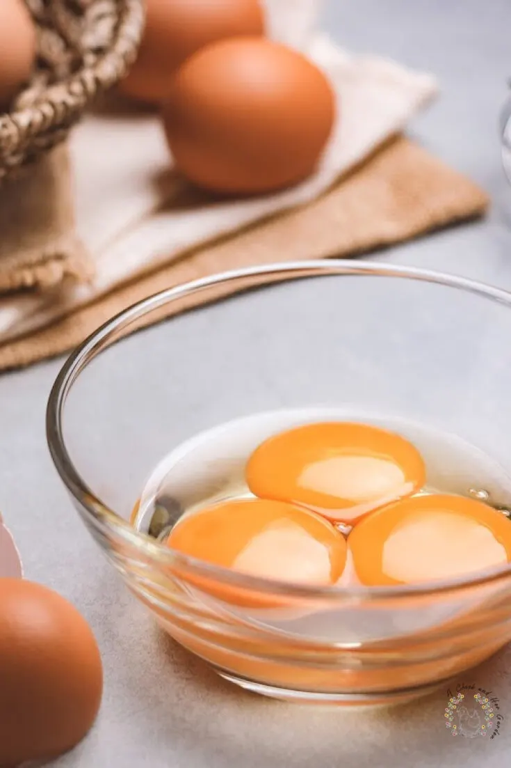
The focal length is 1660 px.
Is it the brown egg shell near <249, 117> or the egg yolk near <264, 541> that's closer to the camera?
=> The egg yolk
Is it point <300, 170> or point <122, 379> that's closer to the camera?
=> Point <122, 379>
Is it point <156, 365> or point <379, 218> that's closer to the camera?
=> Point <156, 365>
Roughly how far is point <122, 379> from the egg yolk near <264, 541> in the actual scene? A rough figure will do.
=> 0.07 m
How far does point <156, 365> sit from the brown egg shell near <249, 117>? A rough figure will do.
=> 0.12 m
